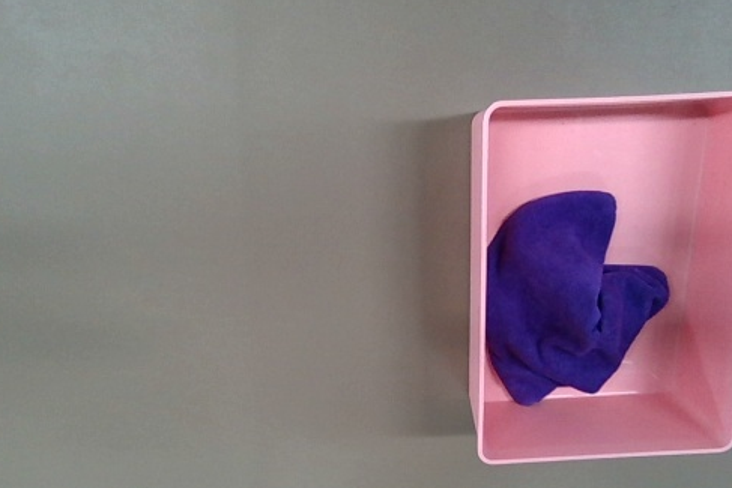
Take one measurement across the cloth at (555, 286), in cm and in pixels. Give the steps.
Actual size ≈ 19.1 cm
Edge pixels: (509, 216), (612, 373)
Apparent size = √((612 − 509)² + (373 − 216)²) = 188 px
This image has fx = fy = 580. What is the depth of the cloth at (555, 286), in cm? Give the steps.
Depth = focal length × actual size / apparent size = 580 × 19.1 / 188 = 58.9 cm
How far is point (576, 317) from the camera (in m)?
0.54
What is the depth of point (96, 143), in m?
0.54
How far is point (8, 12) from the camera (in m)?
0.51
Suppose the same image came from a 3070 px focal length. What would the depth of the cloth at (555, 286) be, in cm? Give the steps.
Depth = focal length × actual size / apparent size = 3070 × 19.1 / 188 = 311.9 cm
